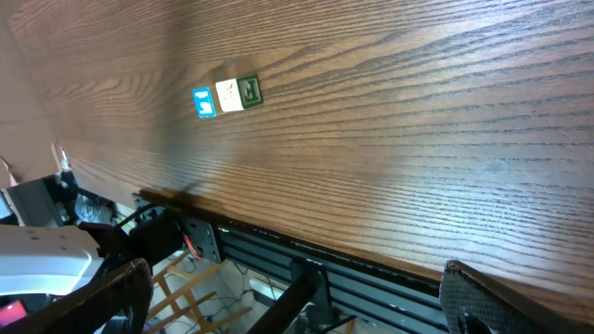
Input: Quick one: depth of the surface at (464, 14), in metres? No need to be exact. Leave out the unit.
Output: 0.18
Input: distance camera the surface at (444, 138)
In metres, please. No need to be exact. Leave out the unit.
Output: 0.21
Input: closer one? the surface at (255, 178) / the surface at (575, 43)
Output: surface at (575, 43)
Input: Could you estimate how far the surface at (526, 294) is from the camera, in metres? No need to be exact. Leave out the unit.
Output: 0.22
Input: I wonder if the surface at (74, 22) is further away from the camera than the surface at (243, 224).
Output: yes
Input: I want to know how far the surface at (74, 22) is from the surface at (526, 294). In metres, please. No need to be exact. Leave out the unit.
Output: 0.69
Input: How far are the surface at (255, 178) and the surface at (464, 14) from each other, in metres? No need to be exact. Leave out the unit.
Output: 0.25
